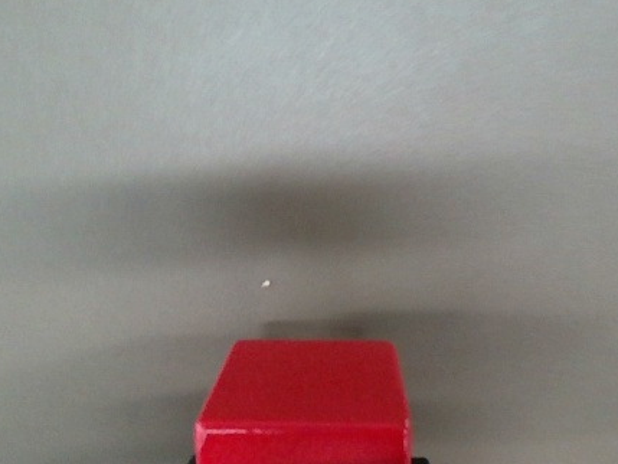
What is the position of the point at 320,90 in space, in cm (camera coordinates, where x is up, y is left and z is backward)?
(4.5, -0.4, -18.2)

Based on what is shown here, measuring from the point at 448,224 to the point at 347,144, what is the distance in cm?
4.4

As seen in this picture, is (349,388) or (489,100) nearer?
(349,388)

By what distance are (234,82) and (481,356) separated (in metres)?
0.128

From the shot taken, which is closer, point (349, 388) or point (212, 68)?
point (349, 388)

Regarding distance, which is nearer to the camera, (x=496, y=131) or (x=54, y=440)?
(x=496, y=131)

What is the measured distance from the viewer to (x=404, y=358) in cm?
19.9

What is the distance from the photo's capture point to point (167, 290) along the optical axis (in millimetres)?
195

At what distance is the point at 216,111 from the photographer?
183 millimetres

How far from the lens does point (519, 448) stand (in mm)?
206

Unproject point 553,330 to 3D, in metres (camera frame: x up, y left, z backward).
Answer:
(-0.036, -0.090, -0.197)

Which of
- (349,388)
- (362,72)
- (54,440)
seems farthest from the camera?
(54,440)

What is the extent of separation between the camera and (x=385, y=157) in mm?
186

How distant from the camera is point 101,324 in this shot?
7.77 inches

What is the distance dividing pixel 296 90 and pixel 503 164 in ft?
0.239

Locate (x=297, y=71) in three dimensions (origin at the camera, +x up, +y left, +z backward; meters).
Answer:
(0.050, 0.003, -0.181)

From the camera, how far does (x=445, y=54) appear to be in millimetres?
179

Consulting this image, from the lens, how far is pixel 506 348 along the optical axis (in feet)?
0.651

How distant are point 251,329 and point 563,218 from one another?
0.116 metres

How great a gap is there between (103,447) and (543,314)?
170 millimetres

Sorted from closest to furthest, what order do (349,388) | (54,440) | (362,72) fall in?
(349,388) < (362,72) < (54,440)

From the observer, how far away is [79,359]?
0.200 m
